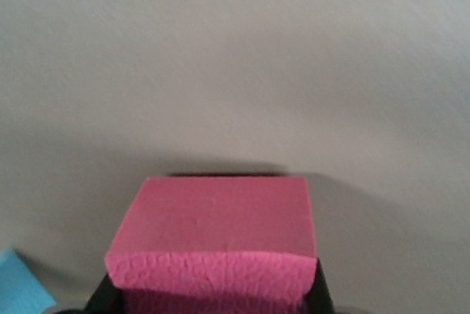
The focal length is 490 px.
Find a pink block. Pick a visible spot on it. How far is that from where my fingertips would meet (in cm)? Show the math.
Where the fingertips would meet: at (217, 296), depth ≈ 16.4 cm
Pink block: at (212, 260), depth ≈ 12.6 cm
Ahead = object depth − fingertip depth = 12.6 − 16.4 = -3.8 cm
Right of the fingertips ≈ 0.1 cm
Down from the fingertips ≈ -2.4 cm
Distance = √(ahead² + right² + down²) = √((-3.8)² + 0.1² + (-2.4)²) = 4.5 cm
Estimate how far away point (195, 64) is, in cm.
18.8
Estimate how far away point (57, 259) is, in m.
0.208
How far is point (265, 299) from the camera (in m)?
0.128
